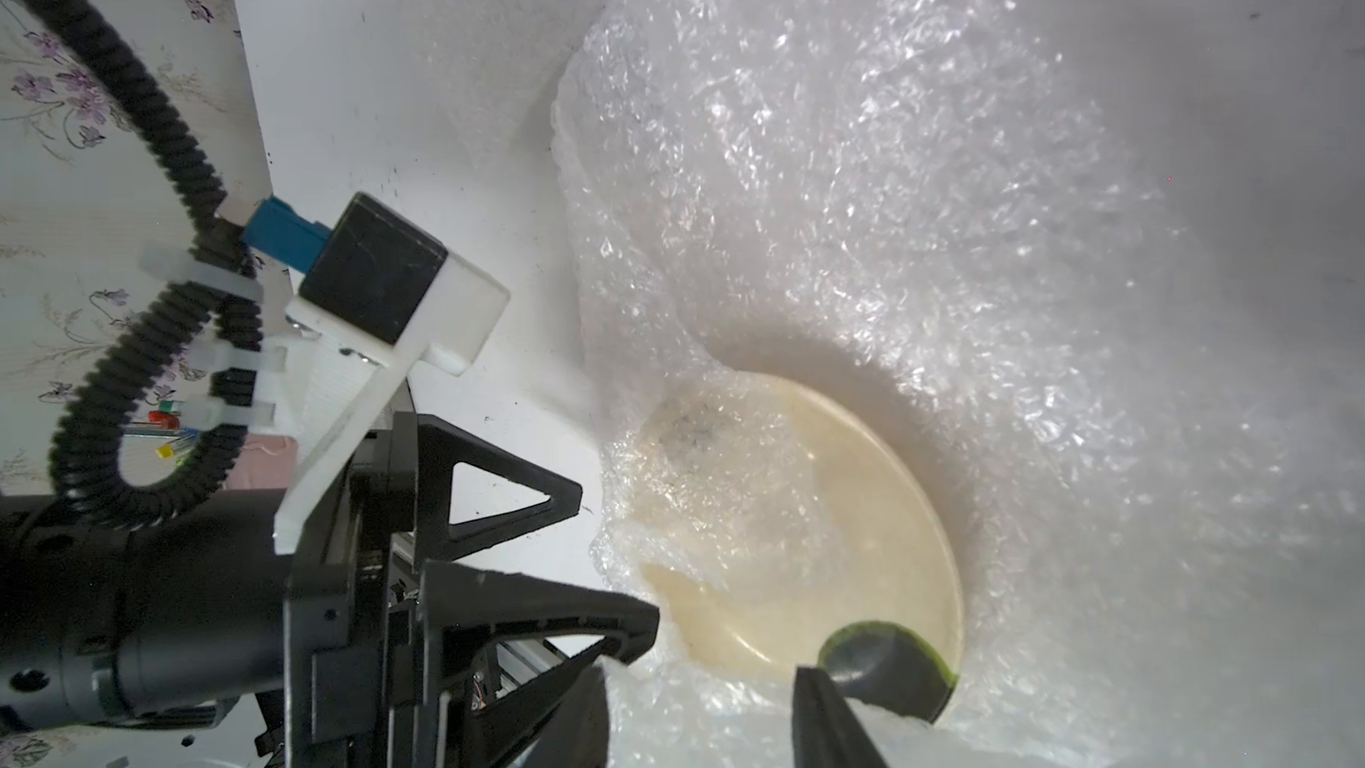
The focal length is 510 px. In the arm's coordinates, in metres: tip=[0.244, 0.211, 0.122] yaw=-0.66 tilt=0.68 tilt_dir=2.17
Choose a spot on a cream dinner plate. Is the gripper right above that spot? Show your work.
Cream dinner plate: at (814, 523)
Going straight down, the gripper lands at: (893, 488)
Gap right in the image ≈ -0.029 m
Gap up in the image ≈ -0.023 m
Image right, in the arm's axes = (cos(yaw), sin(yaw)) = (cos(-0.66), sin(-0.66)) = (0.790, -0.613)
Image up, in the arm's axes = (-sin(yaw), cos(yaw)) = (0.613, 0.790)
Move = gap right * image right + gap up * image up = -0.029 * (0.790, -0.613) + (-0.023) * (0.613, 0.790) = (-0.037, 0.000) m
Target = tip + move = (0.244, 0.211) + (-0.037, 0.000) = (0.207, 0.211) m
Distance to move = sqrt((-0.037)^2 + 0.000^2) = 0.037 m
Lined up (within 0.02 m)? 0.037 >= 0.02, so no
